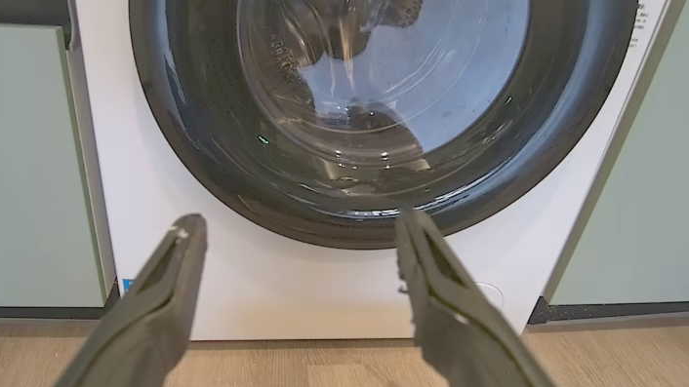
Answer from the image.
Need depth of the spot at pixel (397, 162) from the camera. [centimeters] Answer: 56.7 centimeters
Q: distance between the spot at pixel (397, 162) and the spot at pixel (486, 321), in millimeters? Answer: 496 millimeters
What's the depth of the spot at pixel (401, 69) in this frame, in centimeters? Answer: 53.1 centimeters
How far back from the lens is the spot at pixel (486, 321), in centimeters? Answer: 7.6 centimeters
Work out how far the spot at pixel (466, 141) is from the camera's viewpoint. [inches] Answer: 21.9 inches
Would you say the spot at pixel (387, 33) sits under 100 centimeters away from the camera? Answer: yes
